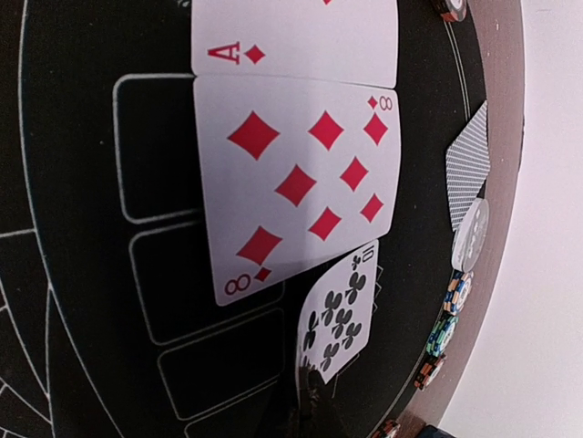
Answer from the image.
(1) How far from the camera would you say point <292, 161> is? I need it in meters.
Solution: 0.088 m
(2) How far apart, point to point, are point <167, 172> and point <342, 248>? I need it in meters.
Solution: 0.070 m
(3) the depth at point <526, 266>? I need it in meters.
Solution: 0.390 m
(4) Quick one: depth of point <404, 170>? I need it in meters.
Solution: 0.131 m
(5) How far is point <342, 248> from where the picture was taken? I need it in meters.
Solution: 0.113 m
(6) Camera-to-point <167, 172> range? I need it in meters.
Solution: 0.066 m
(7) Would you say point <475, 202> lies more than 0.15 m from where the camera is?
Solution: Yes
